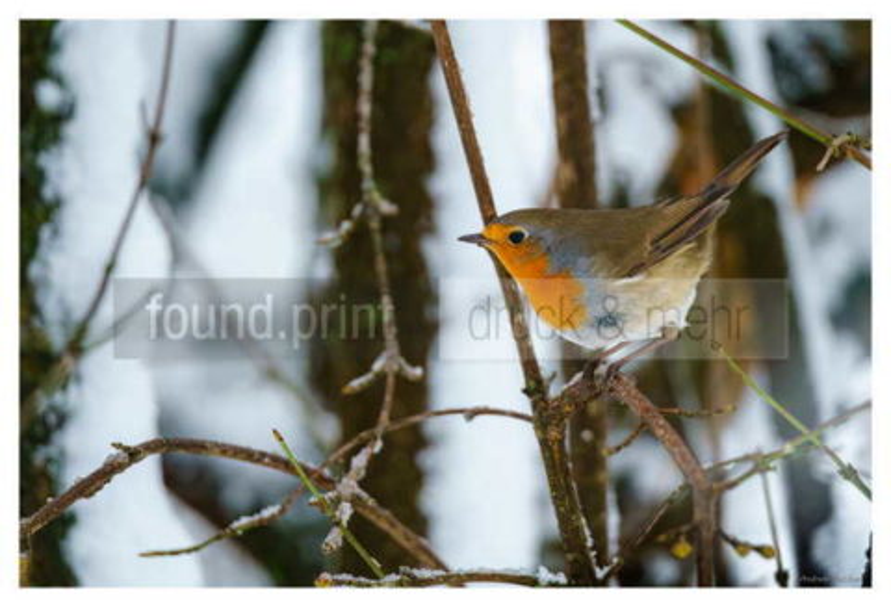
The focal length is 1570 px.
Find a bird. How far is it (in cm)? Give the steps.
Location: (615, 264)
Opposite edges: (526, 294), (786, 138)
Span in the image = sqrt((786 - 526)**2 + (294 - 138)**2) = 303 px
Actual span ~ 11.0 cm
Distance from the camera = focal length * actual span / span in the image = 1570 * 11.0 / 303 = 57.0 cm
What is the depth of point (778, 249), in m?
0.60
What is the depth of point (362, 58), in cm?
61.3
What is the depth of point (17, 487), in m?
0.58
